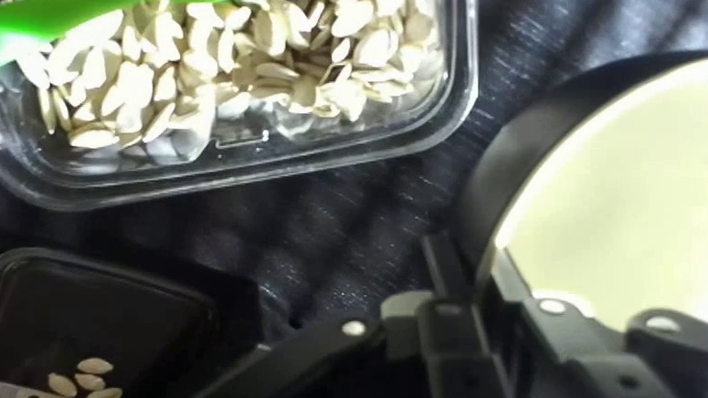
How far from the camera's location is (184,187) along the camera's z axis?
25.3 cm

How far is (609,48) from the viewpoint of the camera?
0.316m

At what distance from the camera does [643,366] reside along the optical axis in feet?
0.335

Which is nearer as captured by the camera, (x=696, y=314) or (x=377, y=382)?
(x=377, y=382)

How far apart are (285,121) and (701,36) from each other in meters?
0.204

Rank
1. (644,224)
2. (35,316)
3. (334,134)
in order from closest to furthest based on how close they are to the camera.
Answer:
(644,224), (334,134), (35,316)

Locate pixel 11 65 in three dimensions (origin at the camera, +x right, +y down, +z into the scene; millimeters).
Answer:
(-126, -49, 246)

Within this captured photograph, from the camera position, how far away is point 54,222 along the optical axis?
329mm

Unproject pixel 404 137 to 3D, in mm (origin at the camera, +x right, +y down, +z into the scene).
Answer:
(19, -24, 258)

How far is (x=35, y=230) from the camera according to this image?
1.085ft

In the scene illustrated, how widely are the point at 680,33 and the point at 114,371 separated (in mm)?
345

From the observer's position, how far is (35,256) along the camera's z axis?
13.15 inches

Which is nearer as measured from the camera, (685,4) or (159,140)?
(159,140)

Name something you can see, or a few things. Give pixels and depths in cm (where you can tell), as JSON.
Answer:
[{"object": "bowl", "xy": [689, 180], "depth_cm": 18.0}, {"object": "clear lunch box", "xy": [250, 171]}]

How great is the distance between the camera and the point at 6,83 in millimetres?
248

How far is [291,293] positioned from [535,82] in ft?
0.552

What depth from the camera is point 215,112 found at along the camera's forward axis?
0.266m

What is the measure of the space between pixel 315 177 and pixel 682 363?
0.768ft
